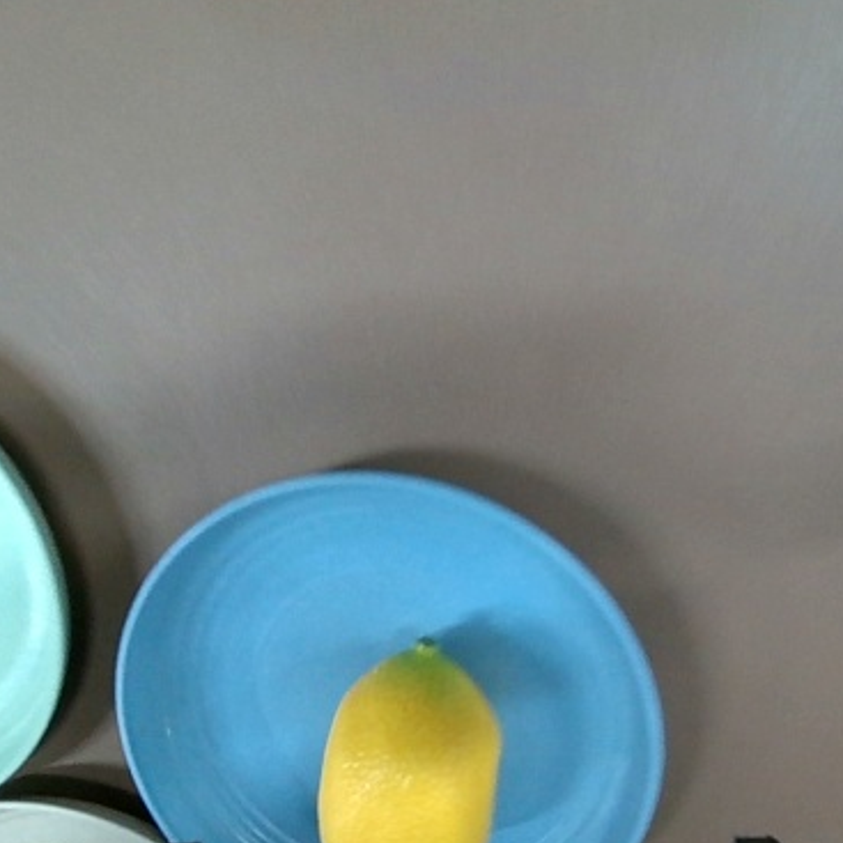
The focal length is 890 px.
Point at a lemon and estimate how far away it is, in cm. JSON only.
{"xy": [405, 795], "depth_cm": 28.2}
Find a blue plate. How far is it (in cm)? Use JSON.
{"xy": [313, 577], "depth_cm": 32.4}
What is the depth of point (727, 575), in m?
0.315
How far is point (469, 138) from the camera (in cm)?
27.9
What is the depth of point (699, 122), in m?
0.269
